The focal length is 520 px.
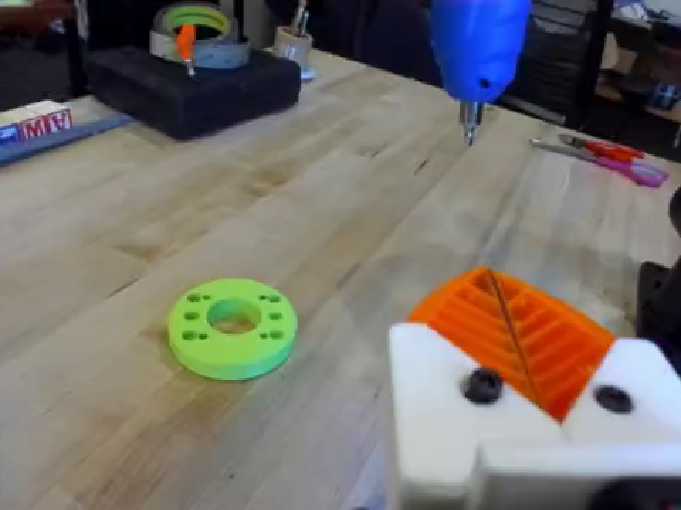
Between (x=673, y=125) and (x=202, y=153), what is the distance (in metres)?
1.707

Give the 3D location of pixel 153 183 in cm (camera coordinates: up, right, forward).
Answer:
(7.3, -19.0, 54.0)

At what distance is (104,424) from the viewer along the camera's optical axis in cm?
31.0

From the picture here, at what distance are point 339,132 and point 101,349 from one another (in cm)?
46.2

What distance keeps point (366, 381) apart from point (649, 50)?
185.5 centimetres

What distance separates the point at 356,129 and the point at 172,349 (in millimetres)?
479

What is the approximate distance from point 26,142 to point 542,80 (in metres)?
1.488

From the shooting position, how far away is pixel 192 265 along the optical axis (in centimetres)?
44.0

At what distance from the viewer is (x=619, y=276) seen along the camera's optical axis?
52.2 cm

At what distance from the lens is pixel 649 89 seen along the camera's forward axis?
1.688 metres

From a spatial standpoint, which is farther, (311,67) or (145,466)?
(311,67)

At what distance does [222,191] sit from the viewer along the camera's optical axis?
1.784 ft

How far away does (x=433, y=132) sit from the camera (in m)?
0.774

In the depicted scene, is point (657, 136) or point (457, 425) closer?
point (457, 425)

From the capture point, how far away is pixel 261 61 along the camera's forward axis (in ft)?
2.369

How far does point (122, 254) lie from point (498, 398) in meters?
0.396

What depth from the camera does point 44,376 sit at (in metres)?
0.333

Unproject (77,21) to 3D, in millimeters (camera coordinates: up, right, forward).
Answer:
(1099, -1236, 2506)

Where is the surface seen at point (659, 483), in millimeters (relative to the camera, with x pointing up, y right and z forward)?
(-37, 52, 81)

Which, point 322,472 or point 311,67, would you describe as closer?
point 322,472

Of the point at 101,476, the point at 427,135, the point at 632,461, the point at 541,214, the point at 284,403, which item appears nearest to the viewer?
the point at 632,461

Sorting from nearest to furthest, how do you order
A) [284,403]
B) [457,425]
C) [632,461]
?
[632,461] < [457,425] < [284,403]

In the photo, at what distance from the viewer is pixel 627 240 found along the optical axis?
590 millimetres
